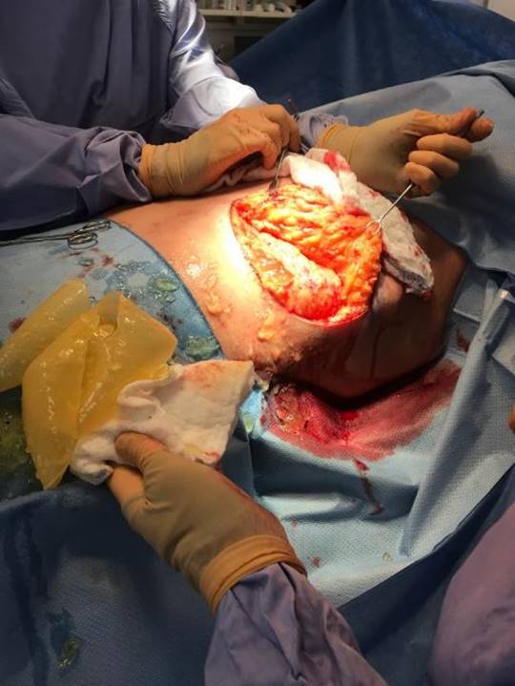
Q: What's the camera's distance to the beige latex glove seen at x=196, y=517 (millimetres)? Format: JSON
A: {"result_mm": 759}
Q: What's the camera depth reading for the spot at x=39, y=145 (millimetres)? Format: JSON
A: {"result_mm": 984}
Q: What depth would a depth sensor at the camera report for the spot at x=19, y=430 (millimetres)? Format: JSON
A: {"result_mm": 837}
Q: Report the depth value at the spot at x=363, y=167. (Unit: millimetres) Format: JSON
A: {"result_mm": 1019}
Q: Estimate the camera's range to the spot at x=155, y=469. (Unit: millimetres) Format: JSON
A: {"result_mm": 778}
Q: What is the distance between the beige latex glove seen at x=196, y=517 and the spot at x=155, y=469, measured point to point (millimetres)? Format: JSON
A: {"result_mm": 53}
Q: Could you tell me how far apart the spot at x=39, y=145 and the spot at x=363, y=167 really are (millimetres)? Format: JSON
A: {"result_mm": 342}
